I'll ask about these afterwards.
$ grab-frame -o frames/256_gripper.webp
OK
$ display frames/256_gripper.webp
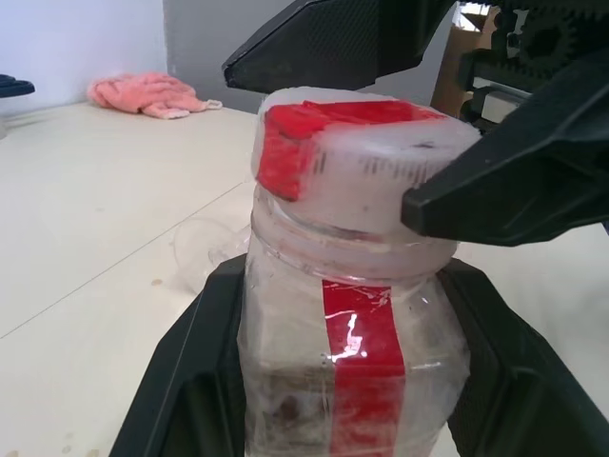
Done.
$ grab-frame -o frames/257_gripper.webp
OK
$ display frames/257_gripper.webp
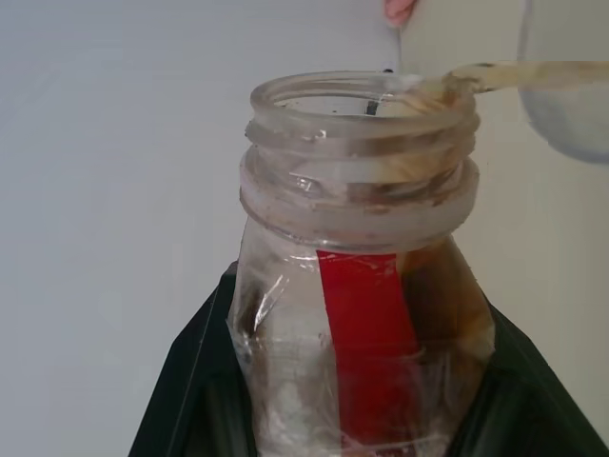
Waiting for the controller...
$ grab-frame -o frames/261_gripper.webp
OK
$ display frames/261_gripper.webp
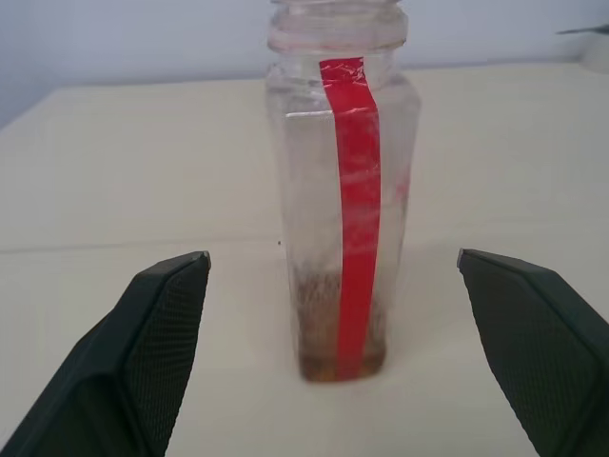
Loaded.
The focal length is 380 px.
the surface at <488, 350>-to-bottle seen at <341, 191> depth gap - 4 cm.
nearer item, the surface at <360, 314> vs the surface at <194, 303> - The surface at <194, 303>.
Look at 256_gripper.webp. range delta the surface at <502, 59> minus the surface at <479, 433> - 4 cm.
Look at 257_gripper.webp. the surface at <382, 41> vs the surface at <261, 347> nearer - The surface at <261, 347>.
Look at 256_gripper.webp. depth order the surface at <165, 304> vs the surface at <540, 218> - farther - The surface at <165, 304>.
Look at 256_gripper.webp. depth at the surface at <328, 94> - 7 cm.
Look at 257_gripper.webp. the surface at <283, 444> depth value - 6 cm.
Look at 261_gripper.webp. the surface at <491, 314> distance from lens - 8 cm.
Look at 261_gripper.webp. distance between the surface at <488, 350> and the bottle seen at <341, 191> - 6 cm.
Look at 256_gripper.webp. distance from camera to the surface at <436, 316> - 7 cm.
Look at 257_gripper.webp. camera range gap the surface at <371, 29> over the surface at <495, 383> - 55 cm.
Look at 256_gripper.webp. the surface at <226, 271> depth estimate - 8 cm.
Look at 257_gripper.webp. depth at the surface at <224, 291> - 7 cm.
